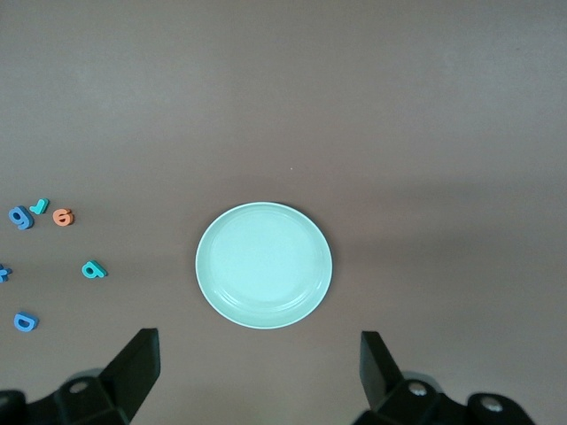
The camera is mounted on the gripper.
Question: Please report the distance between the lens and point (220,226). Answer in a sentence.
Answer: The camera is separated from point (220,226) by 0.495m.

Question: What is the distance between the camera and the green plate located at (264,266)? Answer in a sentence.
Answer: The camera sees the green plate located at (264,266) at a depth of 0.520m.

Question: Estimate the camera's range to point (385,81). Answer in a sentence.
Answer: The camera sees point (385,81) at a depth of 0.455m.

Question: i need the depth for point (460,259)
Answer in a sentence.
Answer: From the lens, point (460,259) is about 0.515m away.

Question: How much farther than point (312,69) is point (265,350) from the camera? Answer in a sentence.
Answer: From the camera, point (265,350) is more distant than point (312,69) by 0.106m.

Question: For this image, determine the depth of point (381,292). Answer in a sentence.
Answer: Point (381,292) appears at a camera distance of 0.530m.

Question: How far away from the viewer does point (219,264) sit? Answer in a sentence.
Answer: The distance between the lens and point (219,264) is 0.519m.

